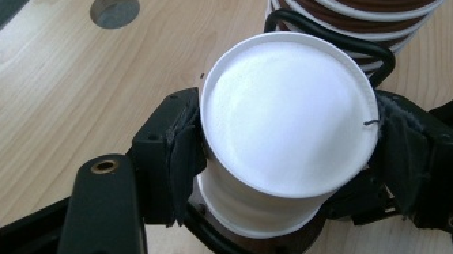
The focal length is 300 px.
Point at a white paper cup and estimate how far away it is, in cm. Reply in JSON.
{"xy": [290, 103], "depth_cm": 9.7}
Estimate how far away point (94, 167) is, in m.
0.07
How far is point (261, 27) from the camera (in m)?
0.30
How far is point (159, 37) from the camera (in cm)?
28.8
